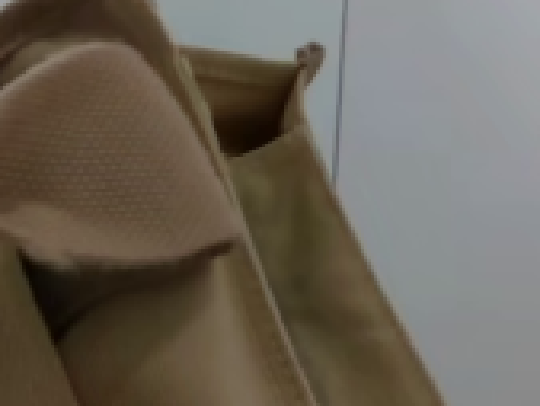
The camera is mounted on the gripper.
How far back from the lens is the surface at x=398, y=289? About 0.583m from the camera.
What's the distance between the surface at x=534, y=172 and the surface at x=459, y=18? Roughly 0.115m in a straight line.
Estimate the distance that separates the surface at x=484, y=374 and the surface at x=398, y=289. Somewhere around 0.076m.
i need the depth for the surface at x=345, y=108 Close to 0.624m.
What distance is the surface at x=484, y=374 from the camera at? The depth is 0.547m.
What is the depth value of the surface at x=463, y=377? That's 0.554m.
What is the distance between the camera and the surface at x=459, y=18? Around 0.586m.
